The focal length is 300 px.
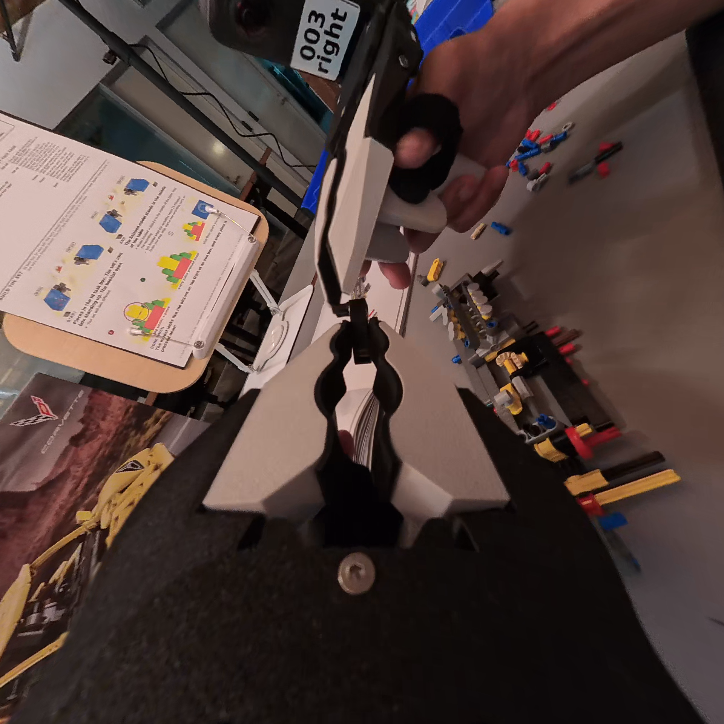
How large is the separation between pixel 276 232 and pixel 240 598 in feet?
17.02

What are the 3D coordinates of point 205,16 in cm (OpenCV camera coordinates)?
(-8.0, -17.7, 15.6)

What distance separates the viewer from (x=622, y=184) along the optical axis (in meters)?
0.21

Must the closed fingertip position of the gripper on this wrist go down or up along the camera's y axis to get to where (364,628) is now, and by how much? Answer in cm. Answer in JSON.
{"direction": "down", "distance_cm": 5.3}

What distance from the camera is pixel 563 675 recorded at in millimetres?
40

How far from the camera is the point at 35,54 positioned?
2956 millimetres

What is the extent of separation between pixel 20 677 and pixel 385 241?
1.466ft

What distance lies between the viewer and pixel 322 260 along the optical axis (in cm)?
15.1

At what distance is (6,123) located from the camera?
45.1 centimetres

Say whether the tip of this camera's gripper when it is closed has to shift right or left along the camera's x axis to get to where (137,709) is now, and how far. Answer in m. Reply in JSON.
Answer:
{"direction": "left", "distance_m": 0.028}

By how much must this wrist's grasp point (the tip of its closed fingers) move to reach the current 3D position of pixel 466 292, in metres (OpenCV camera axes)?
(0.078, -0.038, 0.074)

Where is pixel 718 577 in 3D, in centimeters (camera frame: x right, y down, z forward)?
(13.1, 7.9, 11.2)

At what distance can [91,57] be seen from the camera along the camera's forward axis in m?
3.24

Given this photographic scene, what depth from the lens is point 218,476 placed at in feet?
0.23

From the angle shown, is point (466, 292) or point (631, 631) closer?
point (631, 631)

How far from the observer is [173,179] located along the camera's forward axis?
49.2 cm

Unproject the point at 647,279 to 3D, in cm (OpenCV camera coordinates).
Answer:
(16.0, -4.6, 17.0)

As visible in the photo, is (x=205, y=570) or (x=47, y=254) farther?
(x=47, y=254)

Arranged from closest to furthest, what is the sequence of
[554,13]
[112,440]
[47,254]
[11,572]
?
[554,13]
[11,572]
[112,440]
[47,254]

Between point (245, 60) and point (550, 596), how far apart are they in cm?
656.1

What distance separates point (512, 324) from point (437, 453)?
15.6cm

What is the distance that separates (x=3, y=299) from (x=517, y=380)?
58.9 cm

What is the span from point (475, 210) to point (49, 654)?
49.5 centimetres

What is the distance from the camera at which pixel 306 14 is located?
162 millimetres

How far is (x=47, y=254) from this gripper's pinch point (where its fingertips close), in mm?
513

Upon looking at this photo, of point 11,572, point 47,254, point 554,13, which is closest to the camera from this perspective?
point 554,13

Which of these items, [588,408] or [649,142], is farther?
[649,142]
